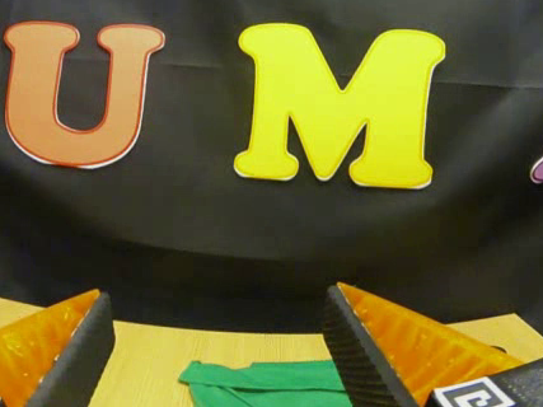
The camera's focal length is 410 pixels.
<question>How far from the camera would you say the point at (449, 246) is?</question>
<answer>Approximately 740 mm.</answer>
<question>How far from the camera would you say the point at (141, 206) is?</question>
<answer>Approximately 684 mm.</answer>
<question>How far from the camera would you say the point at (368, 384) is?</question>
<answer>Approximately 100 mm.</answer>
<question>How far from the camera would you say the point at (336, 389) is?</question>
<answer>Approximately 538 mm.</answer>
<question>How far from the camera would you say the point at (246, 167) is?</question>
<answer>Approximately 677 mm.</answer>
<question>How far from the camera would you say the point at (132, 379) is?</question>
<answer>Approximately 537 mm.</answer>
